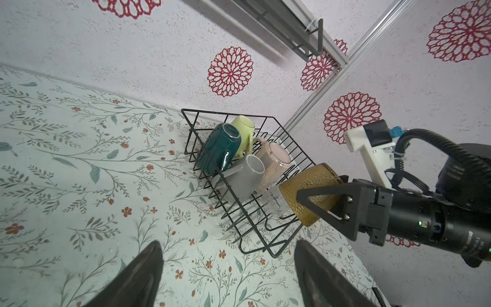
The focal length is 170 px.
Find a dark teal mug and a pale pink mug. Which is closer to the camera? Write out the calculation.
Dark teal mug: at (222, 144), depth ~ 38.7 cm
Pale pink mug: at (273, 156), depth ~ 43.0 cm
Comparison: 38.7 < 43.0
Answer: dark teal mug
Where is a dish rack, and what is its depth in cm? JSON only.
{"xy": [266, 229], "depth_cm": 45.9}
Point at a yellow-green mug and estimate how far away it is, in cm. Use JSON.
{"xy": [243, 124], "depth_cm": 48.4}
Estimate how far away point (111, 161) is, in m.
0.350
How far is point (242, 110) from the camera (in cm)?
75.2
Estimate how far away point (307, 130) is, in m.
0.877
